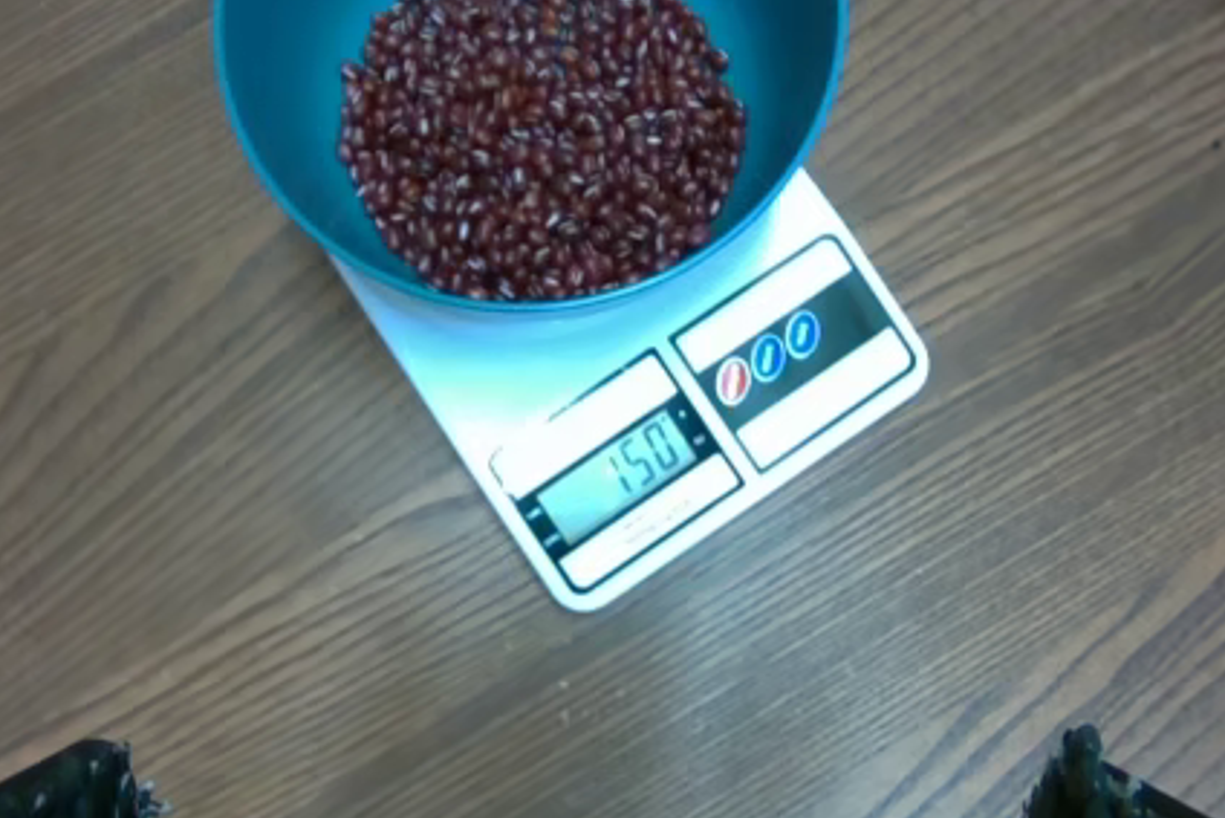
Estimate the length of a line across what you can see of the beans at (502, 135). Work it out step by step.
True size ≈ 12.4 cm
Edges: (347, 169), (728, 86)
Apparent size = sqrt((728 - 347)^2 + (169 - 86)^2) = 390 px
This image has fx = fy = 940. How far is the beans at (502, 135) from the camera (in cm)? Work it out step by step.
Depth = focal length * true size / apparent size = 940 * 12.4 / 390 = 29.9 cm
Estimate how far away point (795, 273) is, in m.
0.318
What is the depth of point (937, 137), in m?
0.347
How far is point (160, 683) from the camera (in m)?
0.322
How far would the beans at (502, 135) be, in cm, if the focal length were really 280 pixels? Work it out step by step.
Depth = focal length * true size / apparent size = 280 * 12.4 / 390 = 8.9 cm
